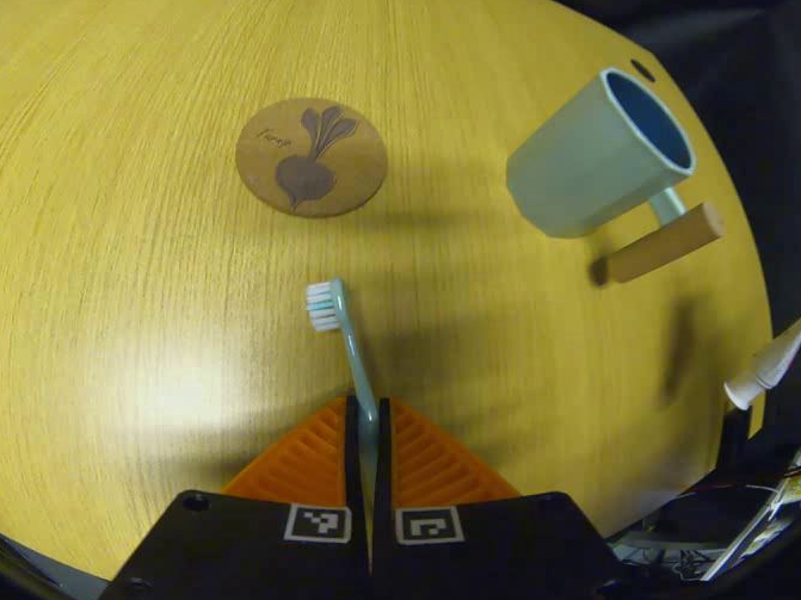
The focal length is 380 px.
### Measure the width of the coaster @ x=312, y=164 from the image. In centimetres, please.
The coaster @ x=312, y=164: about 8.3 cm.

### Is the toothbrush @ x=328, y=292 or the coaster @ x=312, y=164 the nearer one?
It's the toothbrush.

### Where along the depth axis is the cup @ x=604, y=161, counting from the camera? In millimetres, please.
Somewhere near 158 mm.

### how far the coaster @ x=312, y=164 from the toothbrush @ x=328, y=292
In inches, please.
They're about 3.3 in apart.

